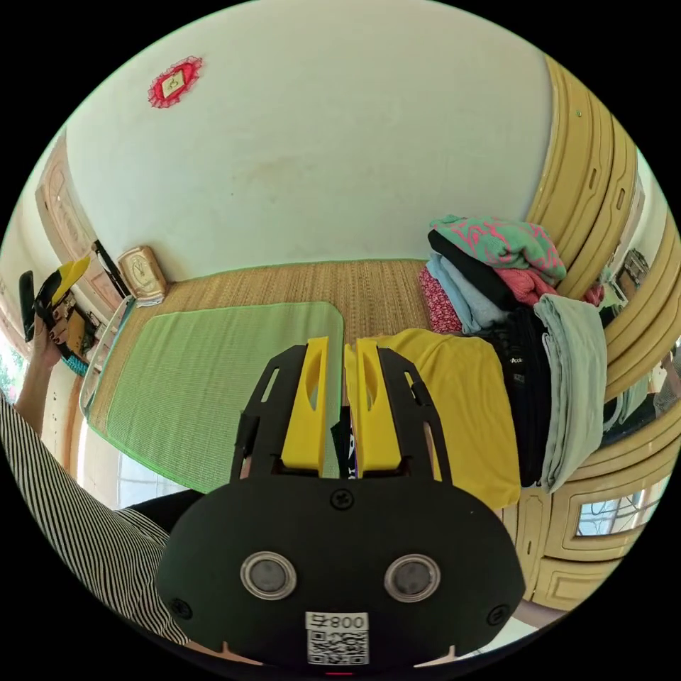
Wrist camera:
Operator: Which sits further from the lens, the surface at (x=212, y=322) or the surface at (x=272, y=174)? Reply in plain English.
Robot: It's the surface at (x=212, y=322).
Operator: Which sits further from the lens, the surface at (x=467, y=418) or the surface at (x=487, y=271)? Reply in plain English.
Robot: It's the surface at (x=487, y=271).
Operator: Is the surface at (x=282, y=313) more distant from the camera than 20 inches? Reply YES or NO.
Robot: YES
